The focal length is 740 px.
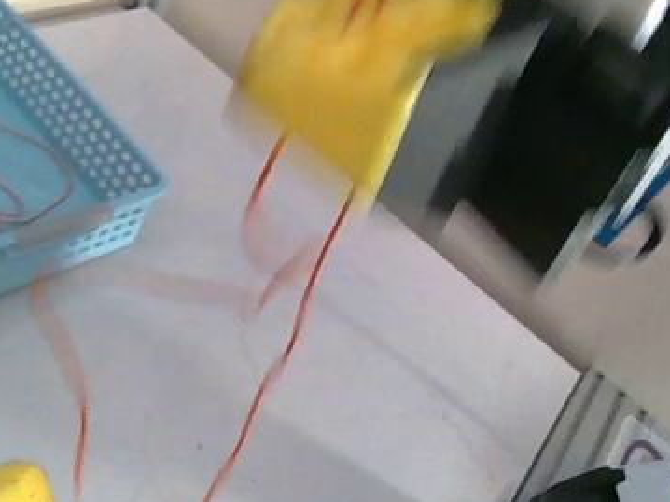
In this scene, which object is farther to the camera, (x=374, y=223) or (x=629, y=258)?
(x=374, y=223)

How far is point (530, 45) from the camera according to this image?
17.1 cm

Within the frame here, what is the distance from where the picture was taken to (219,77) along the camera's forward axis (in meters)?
0.906

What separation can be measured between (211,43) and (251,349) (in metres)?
0.475

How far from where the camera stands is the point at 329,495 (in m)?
0.582

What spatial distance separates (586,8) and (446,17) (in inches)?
1.67

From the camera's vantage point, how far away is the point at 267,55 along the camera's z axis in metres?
0.162

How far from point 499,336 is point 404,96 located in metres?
0.676

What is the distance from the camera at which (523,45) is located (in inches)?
6.60

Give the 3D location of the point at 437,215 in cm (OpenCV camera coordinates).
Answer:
(2.7, -0.9, 19.1)

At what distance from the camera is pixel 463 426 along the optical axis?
2.259 feet

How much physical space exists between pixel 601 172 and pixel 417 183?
0.048 m

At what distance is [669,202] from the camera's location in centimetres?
71.2

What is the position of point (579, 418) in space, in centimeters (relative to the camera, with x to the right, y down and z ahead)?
(25.5, 17.4, 76.2)

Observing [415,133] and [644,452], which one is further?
[644,452]

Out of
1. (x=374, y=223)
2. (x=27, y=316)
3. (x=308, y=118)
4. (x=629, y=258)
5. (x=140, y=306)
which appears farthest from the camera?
(x=374, y=223)

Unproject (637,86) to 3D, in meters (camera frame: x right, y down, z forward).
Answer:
(0.075, -0.041, 0.178)

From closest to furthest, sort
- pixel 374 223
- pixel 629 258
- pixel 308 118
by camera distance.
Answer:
pixel 308 118, pixel 629 258, pixel 374 223

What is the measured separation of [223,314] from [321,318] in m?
0.099

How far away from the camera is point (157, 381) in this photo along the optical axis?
58.6cm

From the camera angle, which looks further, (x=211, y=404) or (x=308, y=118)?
(x=211, y=404)

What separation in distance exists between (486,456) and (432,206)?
540mm

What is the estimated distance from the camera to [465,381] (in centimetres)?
73.0
